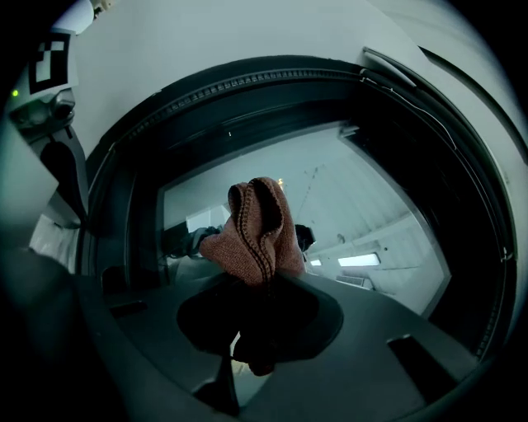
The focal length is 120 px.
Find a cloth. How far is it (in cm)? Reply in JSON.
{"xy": [256, 244], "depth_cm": 9.4}
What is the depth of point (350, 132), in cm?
41.6
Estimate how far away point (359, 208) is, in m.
1.70
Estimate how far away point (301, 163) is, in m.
0.55
